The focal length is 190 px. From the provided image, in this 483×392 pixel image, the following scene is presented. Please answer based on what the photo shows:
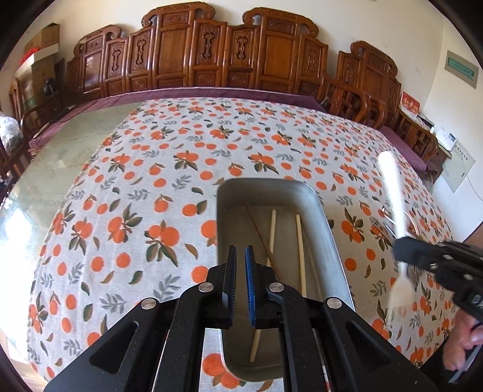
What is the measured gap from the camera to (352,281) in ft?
0.660

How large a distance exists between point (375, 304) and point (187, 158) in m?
0.388

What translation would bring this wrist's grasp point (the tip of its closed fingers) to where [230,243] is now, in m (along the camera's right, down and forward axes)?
(-0.013, 0.012, 0.092)

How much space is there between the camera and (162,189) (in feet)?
0.884

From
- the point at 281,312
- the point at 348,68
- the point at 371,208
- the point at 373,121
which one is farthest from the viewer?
the point at 348,68

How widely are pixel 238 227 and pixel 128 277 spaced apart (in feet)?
0.501

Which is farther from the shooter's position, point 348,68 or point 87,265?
point 348,68

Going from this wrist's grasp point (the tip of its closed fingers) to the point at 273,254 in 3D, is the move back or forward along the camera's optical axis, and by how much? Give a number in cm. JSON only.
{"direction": "forward", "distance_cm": 8.8}

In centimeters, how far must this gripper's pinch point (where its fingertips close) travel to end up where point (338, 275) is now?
10.9

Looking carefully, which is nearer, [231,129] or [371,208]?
[371,208]

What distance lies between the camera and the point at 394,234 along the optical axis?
10.16 inches

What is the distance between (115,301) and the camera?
0.155 metres

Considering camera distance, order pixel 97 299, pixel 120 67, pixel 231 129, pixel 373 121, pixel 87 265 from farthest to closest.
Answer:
pixel 120 67, pixel 373 121, pixel 231 129, pixel 87 265, pixel 97 299

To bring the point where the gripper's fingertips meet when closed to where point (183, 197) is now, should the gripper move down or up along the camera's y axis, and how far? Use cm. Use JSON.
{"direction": "up", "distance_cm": 4.7}

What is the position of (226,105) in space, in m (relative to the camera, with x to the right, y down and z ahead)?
(-0.044, -0.304, 0.509)

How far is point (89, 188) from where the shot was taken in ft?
0.829

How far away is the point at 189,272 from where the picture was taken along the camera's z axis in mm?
195

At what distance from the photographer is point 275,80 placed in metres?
1.026

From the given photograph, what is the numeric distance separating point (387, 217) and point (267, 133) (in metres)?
0.328

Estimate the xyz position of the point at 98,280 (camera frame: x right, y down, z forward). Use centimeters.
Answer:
(-17.6, 9.4, 16.4)

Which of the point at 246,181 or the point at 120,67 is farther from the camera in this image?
the point at 120,67

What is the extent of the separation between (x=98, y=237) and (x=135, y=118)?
39.0cm

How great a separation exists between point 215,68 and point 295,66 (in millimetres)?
531

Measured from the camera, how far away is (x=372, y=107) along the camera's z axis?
708 millimetres

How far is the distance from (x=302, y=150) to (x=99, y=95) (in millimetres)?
1556

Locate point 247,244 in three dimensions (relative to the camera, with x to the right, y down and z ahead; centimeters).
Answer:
(0.8, 4.8, 22.4)

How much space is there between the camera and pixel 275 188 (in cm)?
23.7
